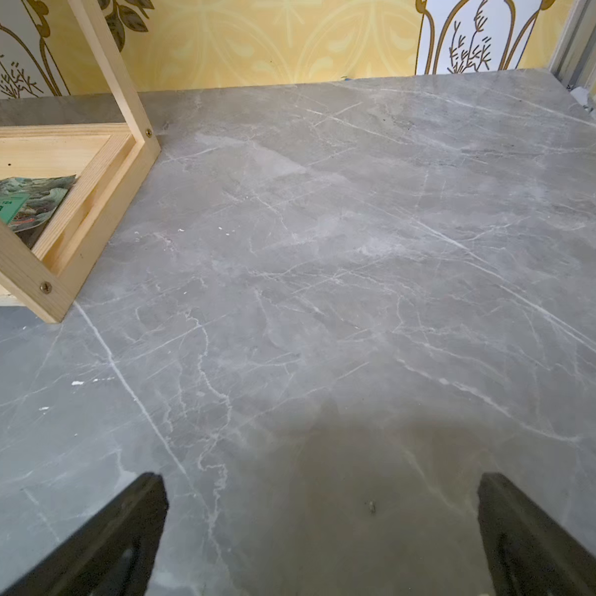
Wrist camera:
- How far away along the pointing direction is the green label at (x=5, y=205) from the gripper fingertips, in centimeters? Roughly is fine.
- 17 centimeters
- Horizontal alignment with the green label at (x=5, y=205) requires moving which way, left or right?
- left
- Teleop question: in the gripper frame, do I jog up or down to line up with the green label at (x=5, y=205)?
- up
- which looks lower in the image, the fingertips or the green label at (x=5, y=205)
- the fingertips
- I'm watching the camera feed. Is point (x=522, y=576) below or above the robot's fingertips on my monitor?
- below
